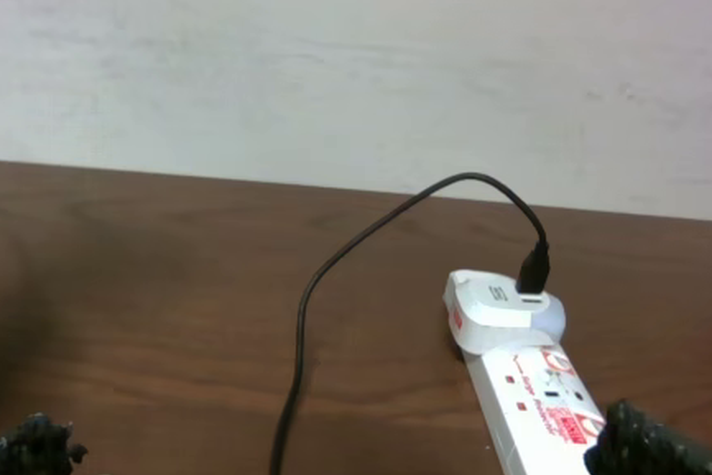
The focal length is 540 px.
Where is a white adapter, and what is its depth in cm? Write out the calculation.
Position in the image: (505, 322)
Edge pixels: (484, 411), (578, 376)
Size in pixels = sqrt((578 - 484)^2 + (411 - 376)^2) = 100 px
Actual size ≈ 6.3 cm
Depth = focal length * actual size / size in pixels = 540 * 6.3 / 100 = 34.0 cm
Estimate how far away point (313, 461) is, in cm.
29.0
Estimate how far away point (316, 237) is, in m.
0.505
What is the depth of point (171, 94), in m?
0.556
